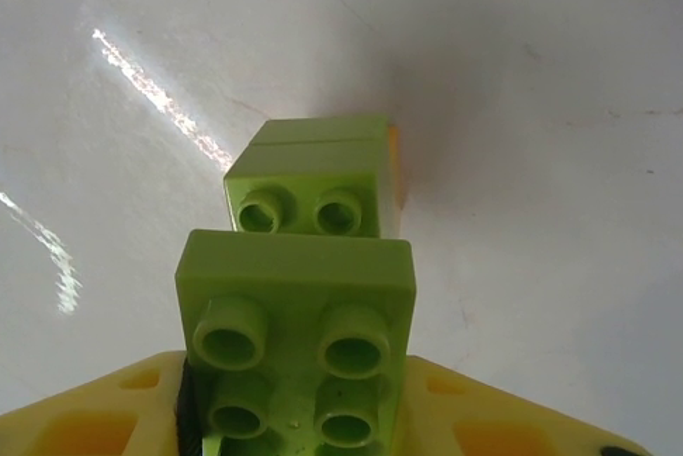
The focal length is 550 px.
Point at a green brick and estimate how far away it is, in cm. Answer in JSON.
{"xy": [295, 320], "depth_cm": 7.7}
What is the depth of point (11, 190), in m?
0.228
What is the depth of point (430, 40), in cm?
16.6
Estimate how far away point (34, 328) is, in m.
0.261
